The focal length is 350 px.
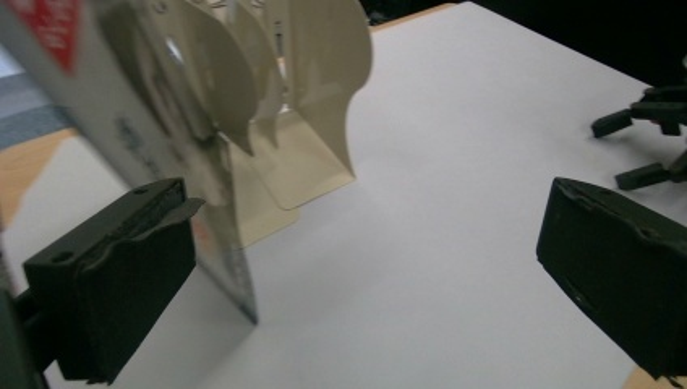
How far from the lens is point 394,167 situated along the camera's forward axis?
1.264ft

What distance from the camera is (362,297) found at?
291 mm

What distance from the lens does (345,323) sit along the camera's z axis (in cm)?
27.7

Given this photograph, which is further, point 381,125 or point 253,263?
point 381,125

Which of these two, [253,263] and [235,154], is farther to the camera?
[235,154]

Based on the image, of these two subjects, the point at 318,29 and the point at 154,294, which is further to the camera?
the point at 318,29

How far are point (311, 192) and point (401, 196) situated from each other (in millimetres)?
91

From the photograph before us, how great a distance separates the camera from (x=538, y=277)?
31.1 centimetres

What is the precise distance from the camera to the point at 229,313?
0.910ft

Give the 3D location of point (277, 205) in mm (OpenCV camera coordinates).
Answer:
(-64, 10, 344)

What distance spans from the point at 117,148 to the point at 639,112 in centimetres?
50.9

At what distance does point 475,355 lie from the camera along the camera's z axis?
26.7cm

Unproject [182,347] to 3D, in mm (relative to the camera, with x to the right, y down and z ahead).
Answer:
(-120, 114, 260)

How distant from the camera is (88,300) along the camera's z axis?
0.056 m

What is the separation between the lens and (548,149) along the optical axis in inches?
16.49

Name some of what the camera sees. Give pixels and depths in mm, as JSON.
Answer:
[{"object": "magazine", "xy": [148, 154], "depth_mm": 164}]

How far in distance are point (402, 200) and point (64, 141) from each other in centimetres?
37.9

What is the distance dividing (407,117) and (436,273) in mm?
213
